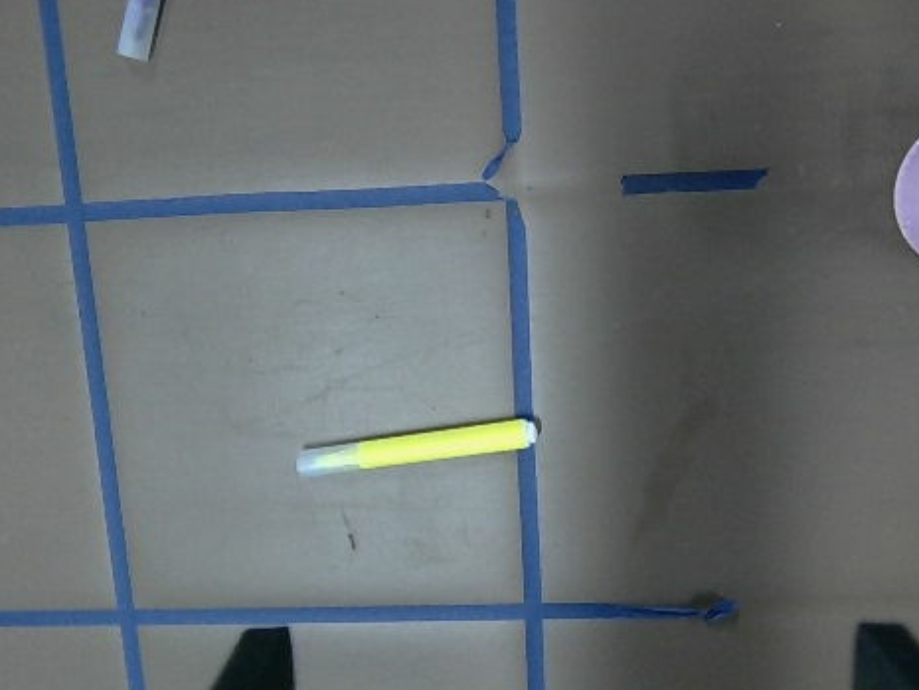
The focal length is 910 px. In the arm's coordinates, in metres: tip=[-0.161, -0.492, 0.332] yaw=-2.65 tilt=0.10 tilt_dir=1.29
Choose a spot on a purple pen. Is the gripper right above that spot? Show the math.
Purple pen: at (143, 6)
Going straight down, the gripper lands at: (572, 304)
Gap right in the image ~ -0.221 m
Gap up in the image ~ 0.157 m
Image right, in the arm's axes = (cos(yaw), sin(yaw)) = (cos(-2.65), sin(-2.65)) = (-0.882, -0.472)
Image up, in the arm's axes = (-sin(yaw), cos(yaw)) = (0.472, -0.882)
Move = gap right * image right + gap up * image up = -0.221 * (-0.882, -0.472) + 0.157 * (0.472, -0.882) = (0.269, -0.034) m
Target = tip + move = (-0.161, -0.492) + (0.269, -0.034) = (0.108, -0.526) m
Length of the move = sqrt(0.269**2 + (-0.034)**2) = 0.271 m
Lined up (within 0.02 m)? 0.271 >= 0.02, so no
